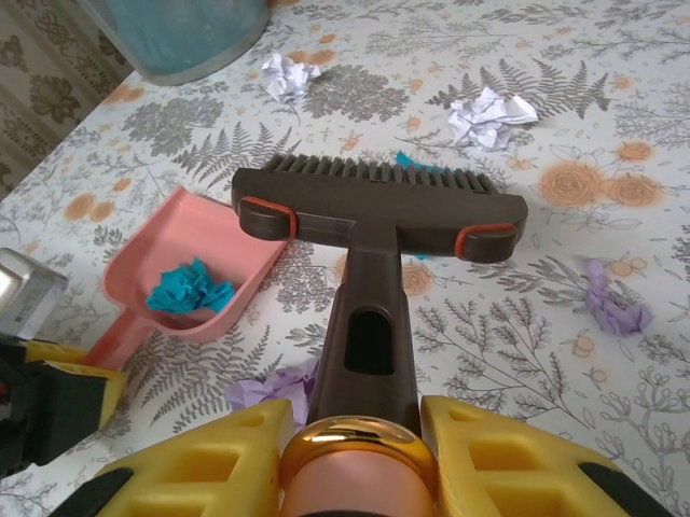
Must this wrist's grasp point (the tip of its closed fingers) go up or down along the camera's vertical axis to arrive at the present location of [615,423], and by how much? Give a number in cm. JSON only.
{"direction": "down", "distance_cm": 5.6}

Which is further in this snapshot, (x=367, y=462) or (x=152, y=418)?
(x=152, y=418)

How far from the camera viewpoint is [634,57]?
1.213 ft

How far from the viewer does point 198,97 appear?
53.8cm

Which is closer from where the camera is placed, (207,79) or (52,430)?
(52,430)

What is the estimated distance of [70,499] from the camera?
0.06m

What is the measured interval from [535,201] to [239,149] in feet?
0.99

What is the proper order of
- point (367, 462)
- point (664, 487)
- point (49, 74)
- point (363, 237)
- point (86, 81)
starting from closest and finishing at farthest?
point (367, 462), point (363, 237), point (664, 487), point (49, 74), point (86, 81)

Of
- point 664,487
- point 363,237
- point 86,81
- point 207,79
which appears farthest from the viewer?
point 86,81

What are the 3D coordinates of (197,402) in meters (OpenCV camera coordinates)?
(-0.111, 0.106, 0.308)

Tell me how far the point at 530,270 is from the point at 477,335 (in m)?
0.06

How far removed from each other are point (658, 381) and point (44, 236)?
0.58 metres

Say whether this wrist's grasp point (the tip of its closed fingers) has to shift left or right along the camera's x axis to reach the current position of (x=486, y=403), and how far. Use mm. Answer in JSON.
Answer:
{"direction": "right", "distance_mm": 83}

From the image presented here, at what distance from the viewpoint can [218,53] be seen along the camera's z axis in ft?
1.78

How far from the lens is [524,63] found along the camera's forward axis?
405mm

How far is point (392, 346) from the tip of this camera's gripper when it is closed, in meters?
0.02

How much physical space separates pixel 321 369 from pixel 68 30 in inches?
29.42

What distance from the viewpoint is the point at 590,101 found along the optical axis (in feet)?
1.17

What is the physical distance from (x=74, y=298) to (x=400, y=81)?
39.3 centimetres

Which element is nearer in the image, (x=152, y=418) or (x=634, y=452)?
(x=634, y=452)

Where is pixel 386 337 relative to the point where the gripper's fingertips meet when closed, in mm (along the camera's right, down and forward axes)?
(9, -15, 16)

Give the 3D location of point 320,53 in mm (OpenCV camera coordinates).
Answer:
(-34, -251, 512)

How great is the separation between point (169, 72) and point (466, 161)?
0.43 meters

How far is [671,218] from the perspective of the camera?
0.932 feet

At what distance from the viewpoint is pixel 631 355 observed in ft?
0.81

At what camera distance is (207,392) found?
31.1 centimetres

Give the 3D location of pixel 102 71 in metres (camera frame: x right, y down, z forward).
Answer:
(-0.393, -0.299, 0.666)
